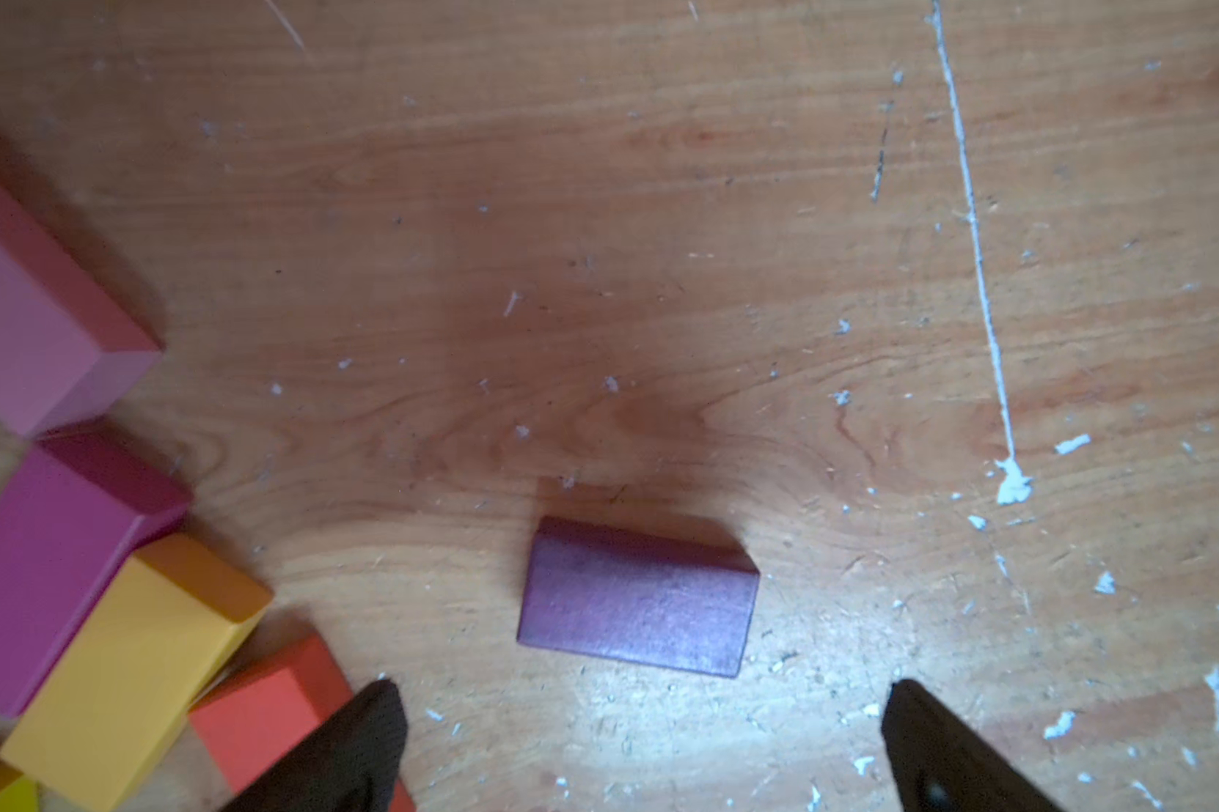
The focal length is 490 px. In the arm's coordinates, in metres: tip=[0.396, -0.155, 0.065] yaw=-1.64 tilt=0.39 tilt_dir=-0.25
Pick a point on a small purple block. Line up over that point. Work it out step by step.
Small purple block: at (637, 596)
Spot straight below the gripper: (631, 626)
Gap right in the picture ~ 0.002 m
Gap up in the picture ~ 0.007 m
Picture right, in the arm's axes = (cos(yaw), sin(yaw)) = (cos(-1.64), sin(-1.64)) = (-0.069, -0.998)
Picture up, in the arm's axes = (-sin(yaw), cos(yaw)) = (0.998, -0.069)
Move = gap right * picture right + gap up * picture up = 0.002 * (-0.069, -0.998) + 0.007 * (0.998, -0.069) = (0.007, -0.002) m
Goal = tip + move = (0.396, -0.155) + (0.007, -0.002) = (0.403, -0.157) m
Length of the move = sqrt(0.007**2 + (-0.002)**2) = 0.007 m
Already lined up (within 0.02 m)? 0.007 < 0.02, so yes
